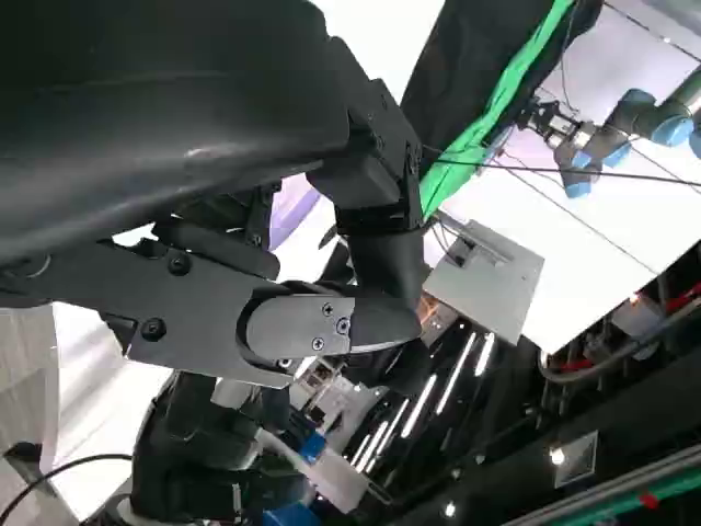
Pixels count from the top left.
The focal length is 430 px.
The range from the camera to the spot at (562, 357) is 452 cm.
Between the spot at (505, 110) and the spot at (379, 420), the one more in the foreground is the spot at (505, 110).
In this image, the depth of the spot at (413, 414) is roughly 610 cm.
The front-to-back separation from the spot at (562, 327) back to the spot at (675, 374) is 37 cm.
